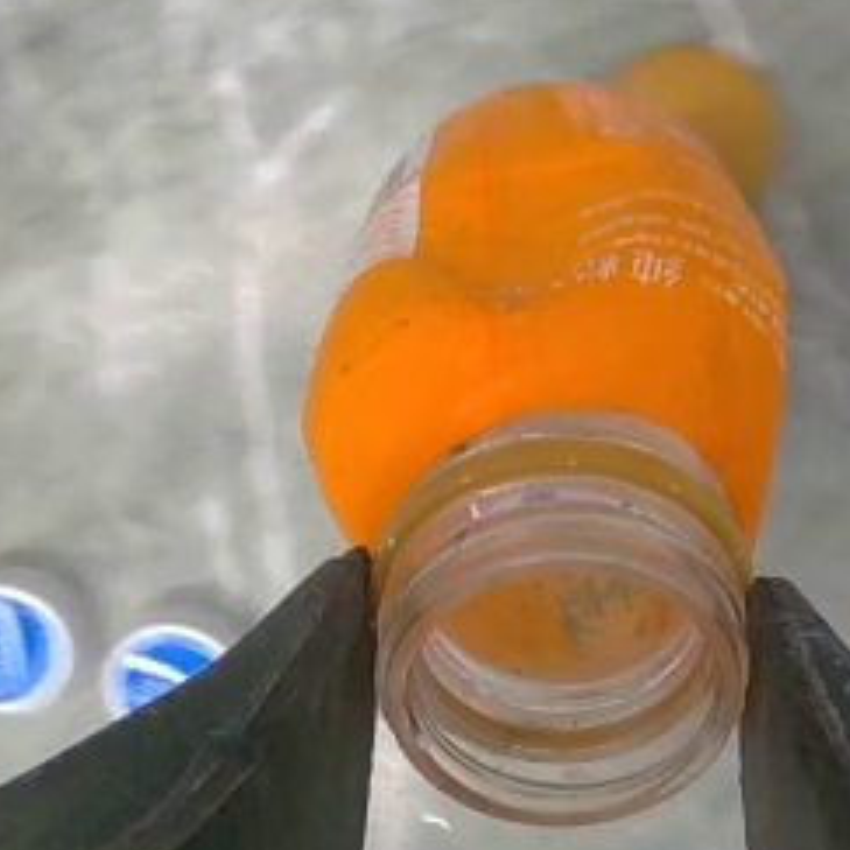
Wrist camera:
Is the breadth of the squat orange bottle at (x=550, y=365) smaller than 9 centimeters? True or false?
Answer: True
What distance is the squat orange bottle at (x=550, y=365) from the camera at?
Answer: 14.5 centimeters
